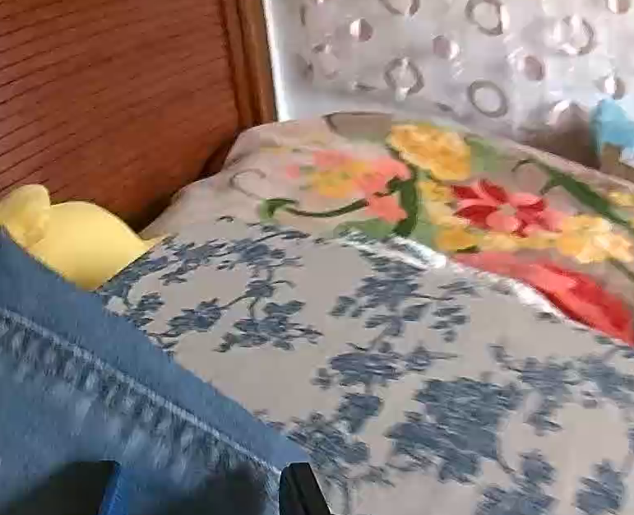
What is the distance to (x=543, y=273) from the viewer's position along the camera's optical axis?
79.1 centimetres

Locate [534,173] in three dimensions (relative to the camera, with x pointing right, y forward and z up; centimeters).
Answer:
(49.2, 108.4, 20.1)

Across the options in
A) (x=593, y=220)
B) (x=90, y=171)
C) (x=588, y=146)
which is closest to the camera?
(x=90, y=171)

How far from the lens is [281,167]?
0.986 metres

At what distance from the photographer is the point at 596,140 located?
4.890ft

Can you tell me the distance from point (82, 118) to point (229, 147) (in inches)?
15.66

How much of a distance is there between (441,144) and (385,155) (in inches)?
6.90

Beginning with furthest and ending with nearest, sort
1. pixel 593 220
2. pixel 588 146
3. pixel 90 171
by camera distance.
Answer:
pixel 588 146 → pixel 593 220 → pixel 90 171

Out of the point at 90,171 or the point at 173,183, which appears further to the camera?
the point at 173,183

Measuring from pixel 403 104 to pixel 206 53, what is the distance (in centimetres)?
108.3

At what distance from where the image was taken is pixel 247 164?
983 mm

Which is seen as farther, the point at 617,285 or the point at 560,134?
the point at 560,134

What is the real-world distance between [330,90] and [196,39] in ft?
3.714

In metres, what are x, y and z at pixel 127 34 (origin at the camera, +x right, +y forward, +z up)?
(-0.292, 0.774, 0.390)

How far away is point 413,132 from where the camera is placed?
1203mm

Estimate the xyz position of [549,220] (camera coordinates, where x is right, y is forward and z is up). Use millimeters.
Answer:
(449, 923, 86)

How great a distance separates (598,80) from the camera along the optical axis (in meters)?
1.472

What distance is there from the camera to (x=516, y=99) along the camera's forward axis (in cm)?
166.1

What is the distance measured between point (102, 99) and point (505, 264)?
2.281ft

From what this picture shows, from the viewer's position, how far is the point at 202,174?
103.0 centimetres

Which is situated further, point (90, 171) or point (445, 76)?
point (445, 76)

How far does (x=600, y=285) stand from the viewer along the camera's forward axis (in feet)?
2.531

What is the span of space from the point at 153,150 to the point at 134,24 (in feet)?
0.779
